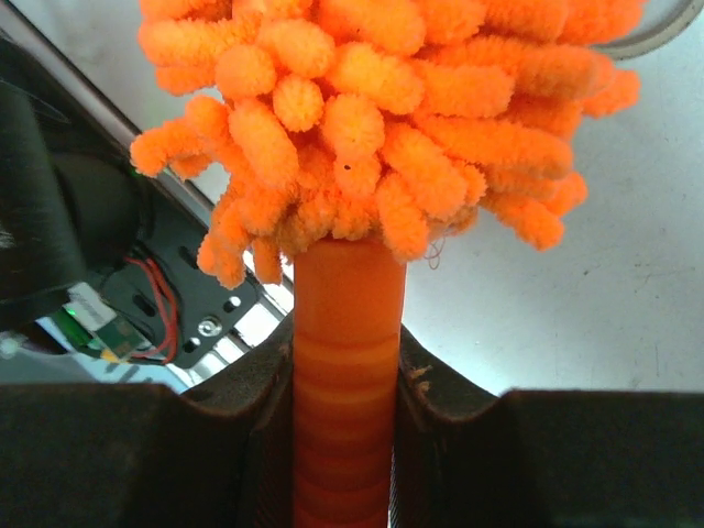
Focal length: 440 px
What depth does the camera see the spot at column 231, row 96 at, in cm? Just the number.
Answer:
6.8
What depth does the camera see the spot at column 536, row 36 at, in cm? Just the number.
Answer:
6.6
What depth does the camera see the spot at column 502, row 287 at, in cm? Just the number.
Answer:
24.9
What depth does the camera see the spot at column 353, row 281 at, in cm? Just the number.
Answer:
8.3
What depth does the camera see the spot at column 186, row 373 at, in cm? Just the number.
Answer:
26.5
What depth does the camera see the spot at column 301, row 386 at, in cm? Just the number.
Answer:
9.2
